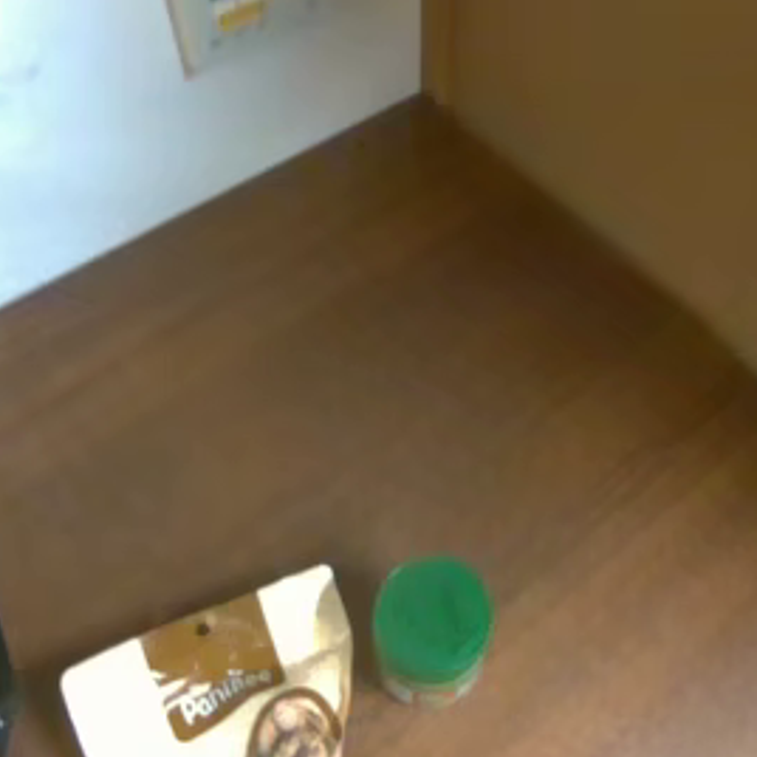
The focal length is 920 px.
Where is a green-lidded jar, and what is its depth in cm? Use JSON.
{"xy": [433, 611], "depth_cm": 51.0}
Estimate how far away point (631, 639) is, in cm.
59.2
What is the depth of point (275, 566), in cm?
60.1
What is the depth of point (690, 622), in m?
0.601
